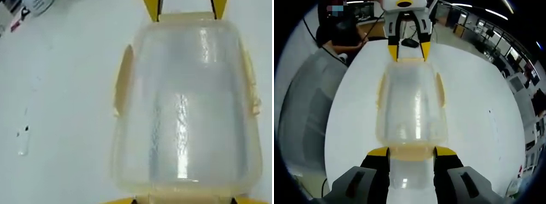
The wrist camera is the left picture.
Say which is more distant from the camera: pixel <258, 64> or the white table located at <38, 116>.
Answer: the white table located at <38, 116>
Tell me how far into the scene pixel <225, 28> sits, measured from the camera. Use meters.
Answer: 0.189 m
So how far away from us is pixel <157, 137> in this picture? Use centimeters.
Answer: 19.4 cm
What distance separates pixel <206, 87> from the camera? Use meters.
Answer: 0.190 m
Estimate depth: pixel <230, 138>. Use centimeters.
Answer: 16.9 cm
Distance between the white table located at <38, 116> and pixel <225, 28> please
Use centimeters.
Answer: 35.9 cm
